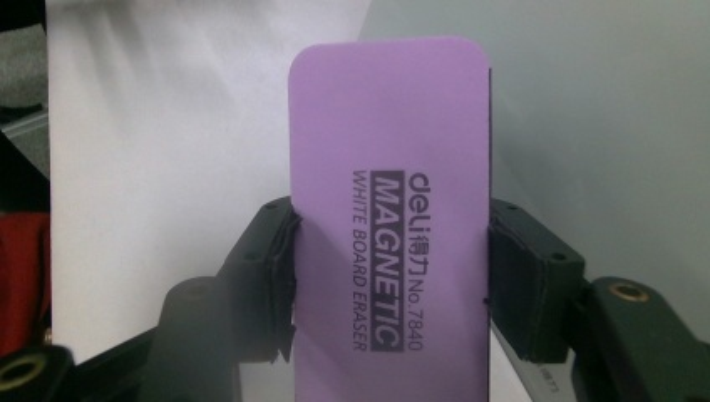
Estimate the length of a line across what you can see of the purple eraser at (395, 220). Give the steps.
Real size ~ 4.1 cm
Opposite edges: (303, 220), (488, 220)
Size in pixels = 488 - 303 = 185 px
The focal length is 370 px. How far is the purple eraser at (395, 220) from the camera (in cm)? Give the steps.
Depth = focal length * real size / size in pixels = 370 * 4.1 / 185 = 8.2 cm
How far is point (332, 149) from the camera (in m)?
0.08
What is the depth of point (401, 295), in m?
0.08
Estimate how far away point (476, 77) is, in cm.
7.7
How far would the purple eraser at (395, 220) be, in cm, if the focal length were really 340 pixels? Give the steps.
Depth = focal length * real size / size in pixels = 340 * 4.1 / 185 = 7.5 cm
